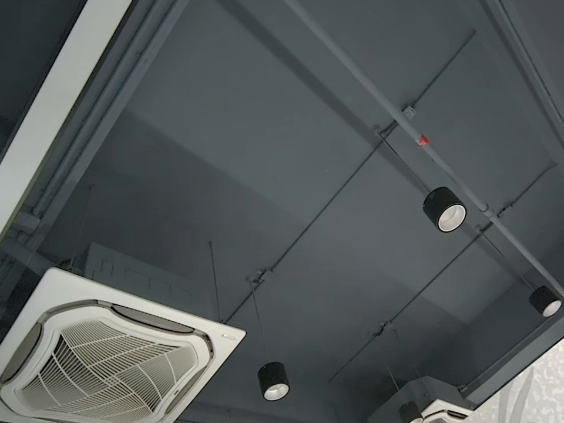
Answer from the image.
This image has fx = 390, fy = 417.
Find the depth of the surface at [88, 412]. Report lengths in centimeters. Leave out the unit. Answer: 215
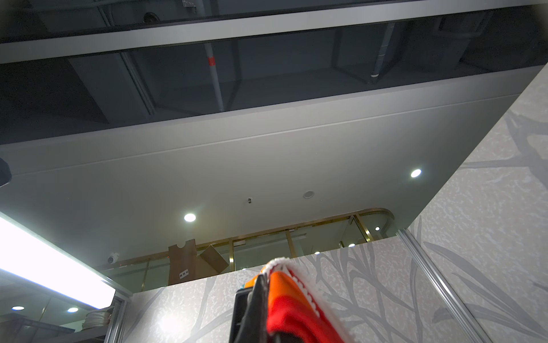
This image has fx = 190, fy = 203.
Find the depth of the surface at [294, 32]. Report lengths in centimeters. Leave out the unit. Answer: 120
